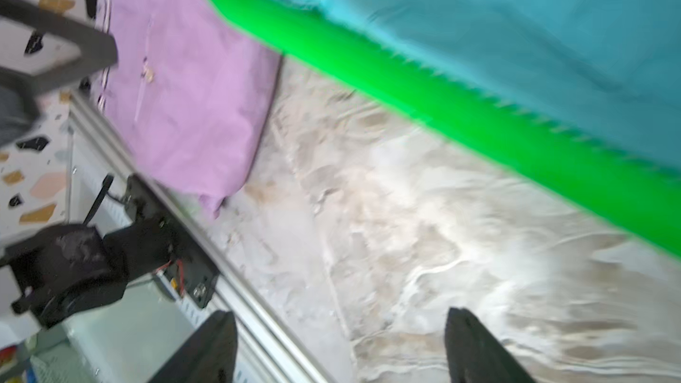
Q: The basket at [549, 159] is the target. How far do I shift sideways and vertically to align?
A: 7.2 cm right, 3.3 cm up.
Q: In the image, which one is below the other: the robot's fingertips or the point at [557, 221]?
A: The robot's fingertips.
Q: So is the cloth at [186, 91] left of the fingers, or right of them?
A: Left.
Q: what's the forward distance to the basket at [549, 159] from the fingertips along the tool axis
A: 3.7 cm.
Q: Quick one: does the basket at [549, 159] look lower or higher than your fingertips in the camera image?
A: Higher.
